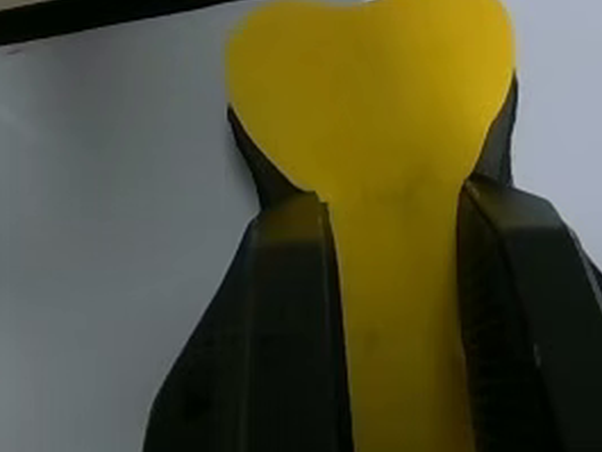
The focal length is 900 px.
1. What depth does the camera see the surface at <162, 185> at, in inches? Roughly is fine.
4
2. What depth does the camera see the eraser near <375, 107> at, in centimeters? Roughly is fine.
10
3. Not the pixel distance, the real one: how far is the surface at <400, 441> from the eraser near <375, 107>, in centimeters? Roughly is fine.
4
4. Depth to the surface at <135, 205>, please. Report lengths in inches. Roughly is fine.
4
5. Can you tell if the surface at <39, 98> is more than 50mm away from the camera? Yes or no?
yes
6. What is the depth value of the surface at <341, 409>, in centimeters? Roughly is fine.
7
